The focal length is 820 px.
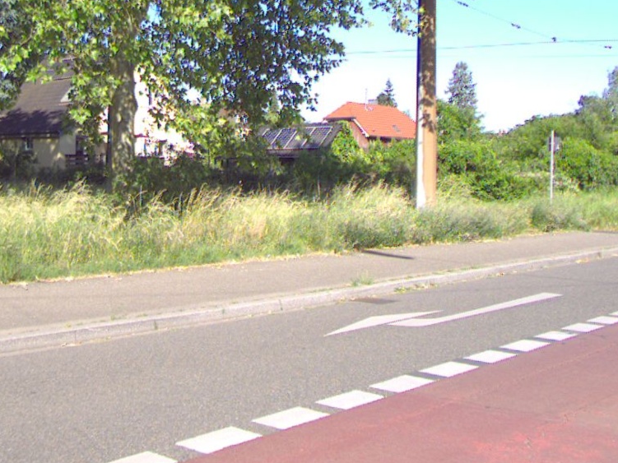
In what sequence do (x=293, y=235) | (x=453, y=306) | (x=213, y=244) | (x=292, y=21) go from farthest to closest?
(x=292, y=21), (x=293, y=235), (x=213, y=244), (x=453, y=306)

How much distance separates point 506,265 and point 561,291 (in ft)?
8.57

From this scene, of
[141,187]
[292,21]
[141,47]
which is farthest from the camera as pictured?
[292,21]

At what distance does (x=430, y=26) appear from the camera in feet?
66.4

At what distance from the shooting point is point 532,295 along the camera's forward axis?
1132 cm

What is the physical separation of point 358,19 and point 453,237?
5.04 metres

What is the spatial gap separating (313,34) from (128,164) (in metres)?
4.50

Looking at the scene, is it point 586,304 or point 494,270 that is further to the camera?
point 494,270

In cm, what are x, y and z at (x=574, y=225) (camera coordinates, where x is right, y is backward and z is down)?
(654, -2294, -19)

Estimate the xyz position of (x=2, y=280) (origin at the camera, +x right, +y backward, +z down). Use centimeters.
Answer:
(-363, -934, 60)

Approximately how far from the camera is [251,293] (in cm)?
986

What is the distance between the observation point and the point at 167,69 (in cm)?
1344

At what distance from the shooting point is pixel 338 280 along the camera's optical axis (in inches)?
445

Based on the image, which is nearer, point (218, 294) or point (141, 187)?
point (218, 294)

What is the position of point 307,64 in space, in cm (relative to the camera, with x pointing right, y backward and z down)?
(-4, -1692, -327)

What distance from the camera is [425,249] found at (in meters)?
15.6

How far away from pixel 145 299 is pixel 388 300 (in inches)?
123

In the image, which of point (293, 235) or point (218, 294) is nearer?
point (218, 294)

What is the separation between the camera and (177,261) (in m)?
11.7

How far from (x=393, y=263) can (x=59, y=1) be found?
21.0 feet

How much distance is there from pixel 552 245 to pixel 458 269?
16.7ft

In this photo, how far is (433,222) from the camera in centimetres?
1709

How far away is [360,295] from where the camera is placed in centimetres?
1103
